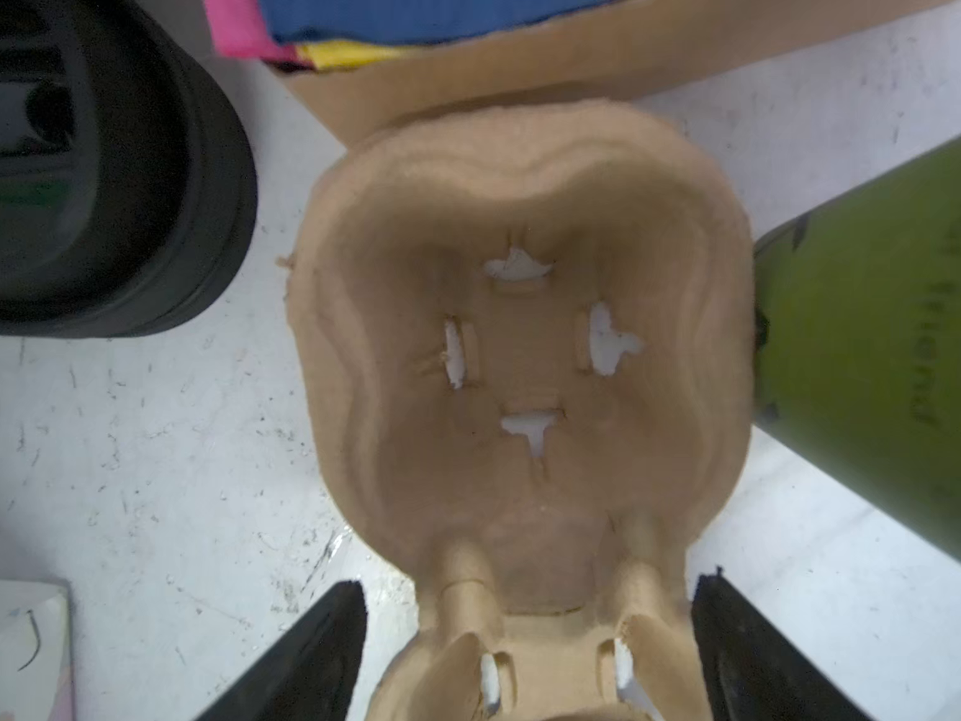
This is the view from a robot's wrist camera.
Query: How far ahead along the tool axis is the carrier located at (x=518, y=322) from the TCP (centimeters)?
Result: approximately 6.1 cm
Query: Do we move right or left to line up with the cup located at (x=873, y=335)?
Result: right
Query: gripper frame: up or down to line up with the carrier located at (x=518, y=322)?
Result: up
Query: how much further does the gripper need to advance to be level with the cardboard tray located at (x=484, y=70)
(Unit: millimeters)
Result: approximately 46 mm
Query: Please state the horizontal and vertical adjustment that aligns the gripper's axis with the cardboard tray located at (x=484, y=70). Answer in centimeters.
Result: 1.0 cm to the left; 10.1 cm up
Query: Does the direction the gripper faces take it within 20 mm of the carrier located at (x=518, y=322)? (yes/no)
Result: no
